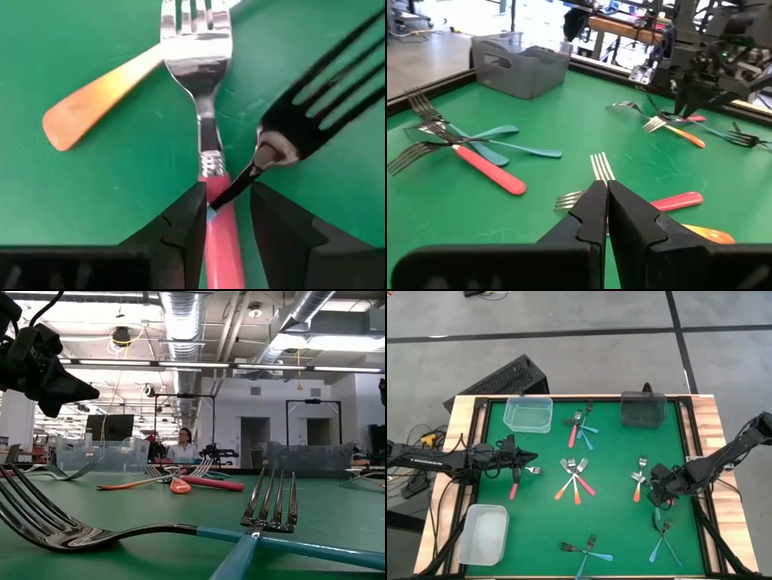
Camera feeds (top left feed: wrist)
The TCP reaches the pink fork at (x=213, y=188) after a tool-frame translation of seven millimetres left, zero millimetres up and four millimetres forward.
